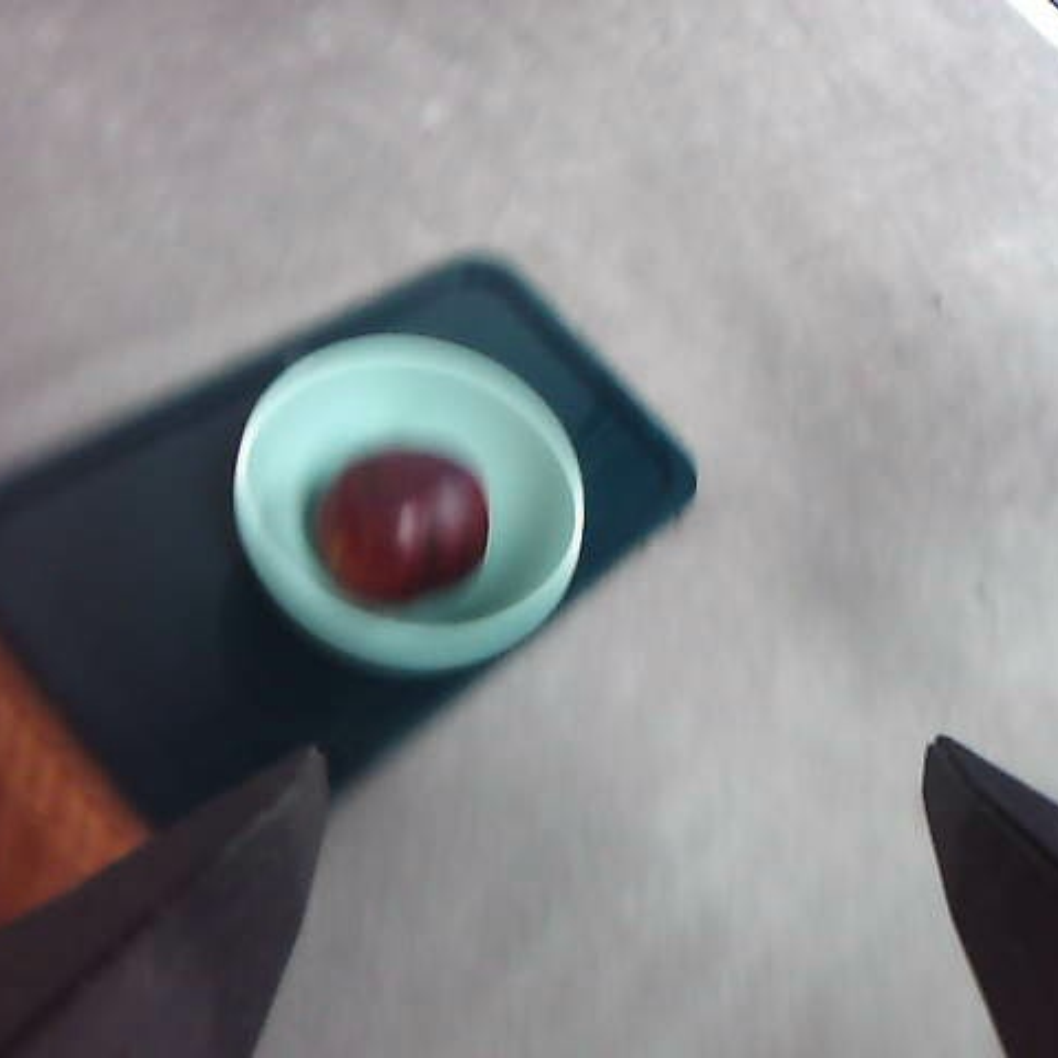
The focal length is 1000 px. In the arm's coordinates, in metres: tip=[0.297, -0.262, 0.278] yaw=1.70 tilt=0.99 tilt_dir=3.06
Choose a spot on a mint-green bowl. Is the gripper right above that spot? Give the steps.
Mint-green bowl: at (364, 395)
Going straight down, the gripper lands at: (400, 1050)
Gap right in the image: about -0.048 m
Gap up in the image: about 0.214 m
Image right, in the arm's axes = (cos(yaw), sin(yaw)) = (cos(1.70), sin(1.70)) = (-0.129, 0.992)
Image up, in the arm's axes = (-sin(yaw), cos(yaw)) = (-0.992, -0.129)
Move = gap right * image right + gap up * image up = -0.048 * (-0.129, 0.992) + 0.214 * (-0.992, -0.129) = (-0.206, -0.075) m
Target = tip + move = (0.297, -0.262) + (-0.206, -0.075) = (0.091, -0.337) m
Length of the move = sqrt((-0.206)^2 + (-0.075)^2) = 0.219 m
Lined up (within 0.02 m)? 0.219 >= 0.02, so no
